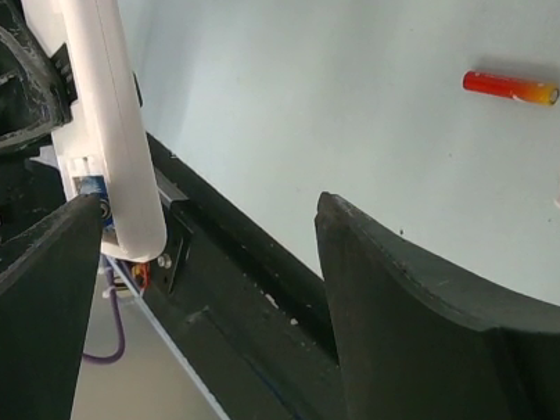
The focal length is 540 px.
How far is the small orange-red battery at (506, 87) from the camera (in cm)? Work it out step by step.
Physical size: about 4.4 cm
Opposite edges: (462, 81), (559, 94)
Size in the image = sqrt((559 - 462)^2 + (94 - 81)^2) = 98 px
Distance from the camera = focal length * physical size / size in the image = 540 * 4.4 / 98 = 24.2 cm
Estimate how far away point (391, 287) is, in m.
0.087
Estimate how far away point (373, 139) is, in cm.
33.3
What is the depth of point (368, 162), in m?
0.337
